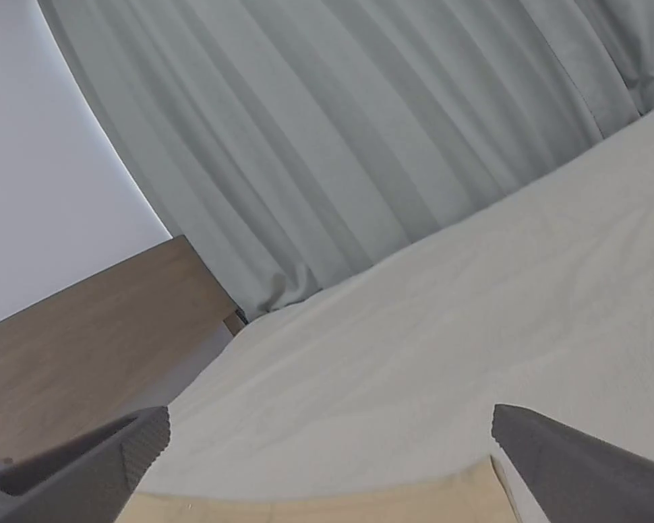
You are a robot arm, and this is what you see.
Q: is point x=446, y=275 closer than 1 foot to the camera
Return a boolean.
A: false
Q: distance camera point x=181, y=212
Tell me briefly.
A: Close to 4.2 feet.
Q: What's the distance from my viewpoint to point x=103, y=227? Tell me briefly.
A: It's 4.0 feet away.
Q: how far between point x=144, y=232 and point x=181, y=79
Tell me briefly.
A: Straight line: 2.1 feet.
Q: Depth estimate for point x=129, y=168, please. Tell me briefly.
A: That's 4.3 feet.
